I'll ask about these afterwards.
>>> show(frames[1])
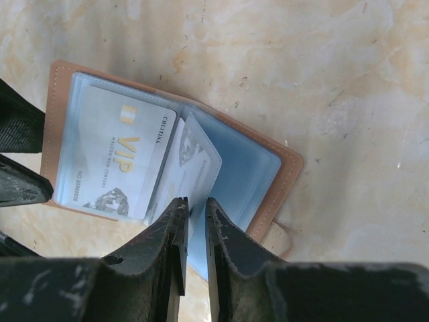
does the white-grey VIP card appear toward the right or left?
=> left
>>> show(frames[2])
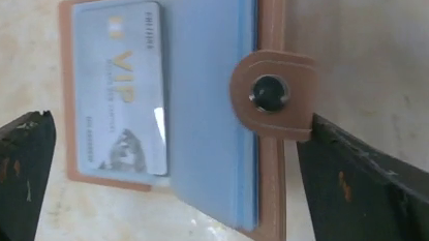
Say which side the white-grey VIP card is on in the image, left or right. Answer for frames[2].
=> left
